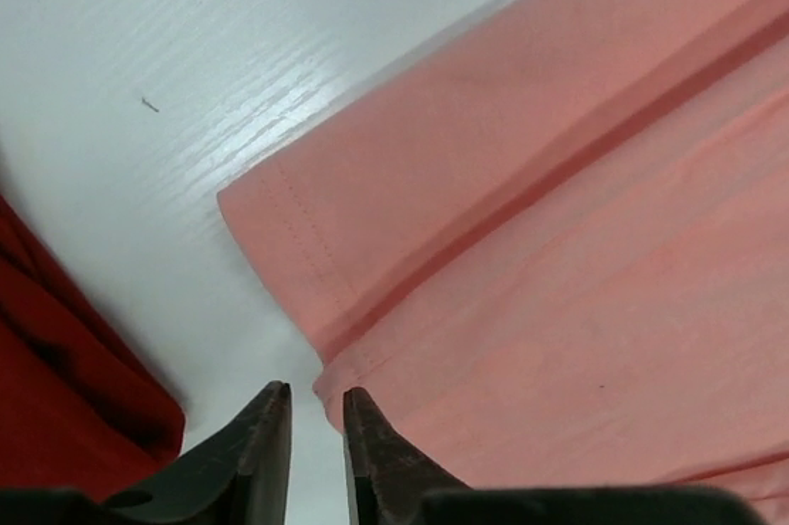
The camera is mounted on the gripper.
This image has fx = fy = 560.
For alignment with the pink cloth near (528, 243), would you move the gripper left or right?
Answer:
Confirmed: right.
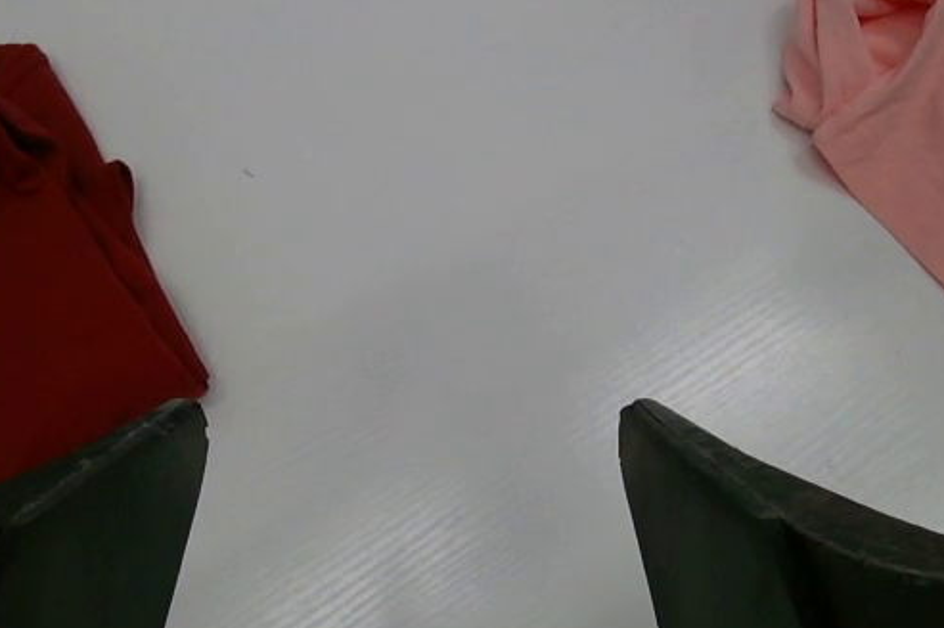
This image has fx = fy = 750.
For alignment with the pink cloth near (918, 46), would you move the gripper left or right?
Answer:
Confirmed: right.
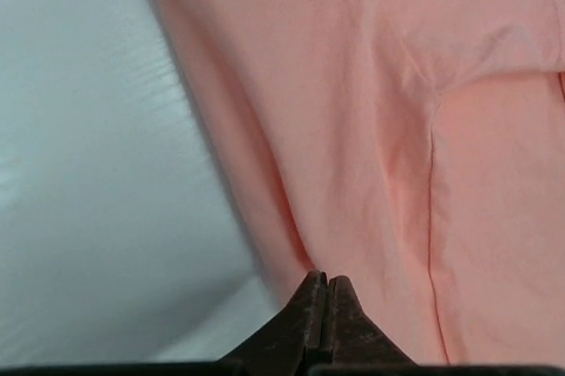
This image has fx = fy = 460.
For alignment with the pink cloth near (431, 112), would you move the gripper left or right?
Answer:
Confirmed: right.
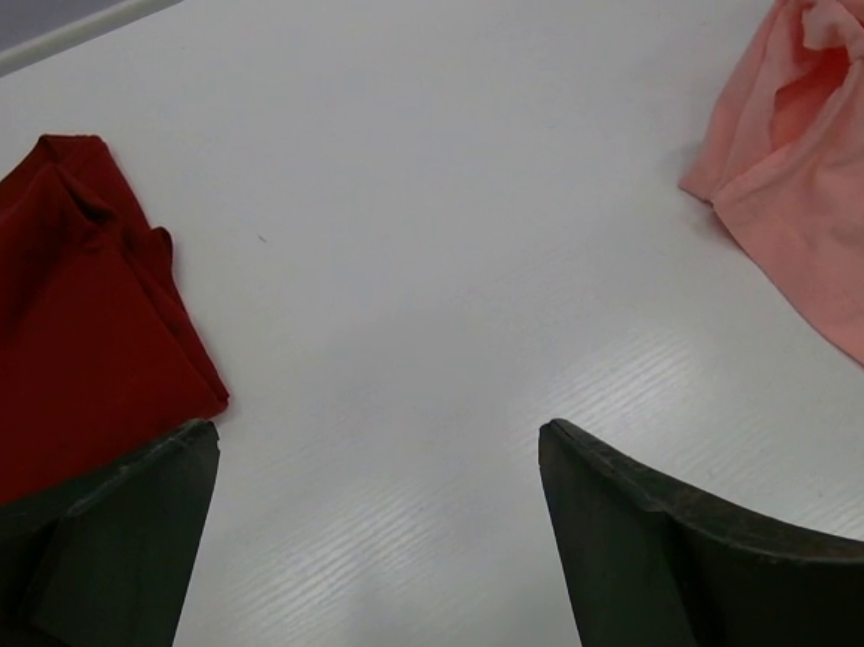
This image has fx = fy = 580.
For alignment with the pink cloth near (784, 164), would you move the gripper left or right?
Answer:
Confirmed: right.
